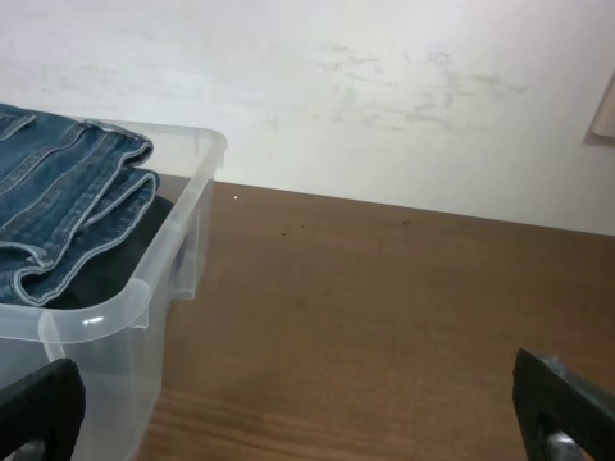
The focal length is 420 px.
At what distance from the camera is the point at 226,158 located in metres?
0.62

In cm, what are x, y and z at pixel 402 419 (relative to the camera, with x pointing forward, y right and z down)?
(30.2, 6.8, 13.5)

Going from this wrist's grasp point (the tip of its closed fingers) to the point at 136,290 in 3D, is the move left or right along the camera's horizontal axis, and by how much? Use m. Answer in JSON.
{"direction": "left", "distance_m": 0.069}

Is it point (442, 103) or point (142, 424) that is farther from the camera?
point (442, 103)

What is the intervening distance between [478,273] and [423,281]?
7.6 cm

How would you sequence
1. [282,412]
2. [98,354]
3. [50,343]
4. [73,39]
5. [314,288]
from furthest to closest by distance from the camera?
[73,39], [314,288], [282,412], [98,354], [50,343]

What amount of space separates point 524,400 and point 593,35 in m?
0.58

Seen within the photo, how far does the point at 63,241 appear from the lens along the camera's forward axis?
0.781ft

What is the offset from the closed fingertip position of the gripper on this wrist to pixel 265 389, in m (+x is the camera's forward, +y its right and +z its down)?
(0.211, -0.025, 0.084)

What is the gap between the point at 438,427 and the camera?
0.30 meters

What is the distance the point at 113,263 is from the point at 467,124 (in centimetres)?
48.9

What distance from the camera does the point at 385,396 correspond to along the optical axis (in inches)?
12.48

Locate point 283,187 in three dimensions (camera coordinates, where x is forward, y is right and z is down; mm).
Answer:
(635, -37, -66)

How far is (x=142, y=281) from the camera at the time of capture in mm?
184

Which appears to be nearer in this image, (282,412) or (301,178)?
(282,412)

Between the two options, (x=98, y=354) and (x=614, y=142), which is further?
(x=614, y=142)

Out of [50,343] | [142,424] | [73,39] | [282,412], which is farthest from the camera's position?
[73,39]

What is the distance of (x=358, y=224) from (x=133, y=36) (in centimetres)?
39.7

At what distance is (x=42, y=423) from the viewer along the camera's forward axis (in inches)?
2.91

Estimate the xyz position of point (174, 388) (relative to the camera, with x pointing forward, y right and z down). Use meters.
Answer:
(0.295, -0.096, 0.115)

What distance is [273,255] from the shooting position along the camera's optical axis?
1.550ft

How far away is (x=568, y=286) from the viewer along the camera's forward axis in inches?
19.54

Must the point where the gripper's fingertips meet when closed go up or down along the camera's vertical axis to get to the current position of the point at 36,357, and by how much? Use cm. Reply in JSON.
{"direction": "down", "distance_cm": 2.1}

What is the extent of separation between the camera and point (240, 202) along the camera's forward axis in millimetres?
578

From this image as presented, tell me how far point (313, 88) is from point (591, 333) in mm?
423

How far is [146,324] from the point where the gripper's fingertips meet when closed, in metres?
0.11

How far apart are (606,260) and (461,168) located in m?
0.22
